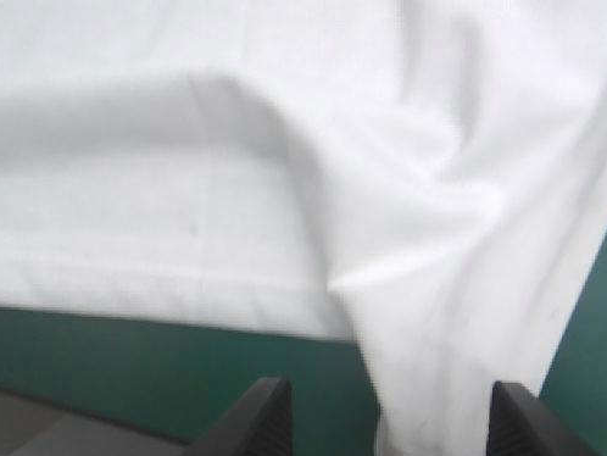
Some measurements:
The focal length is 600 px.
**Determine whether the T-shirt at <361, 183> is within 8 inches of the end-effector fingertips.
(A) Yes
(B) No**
A

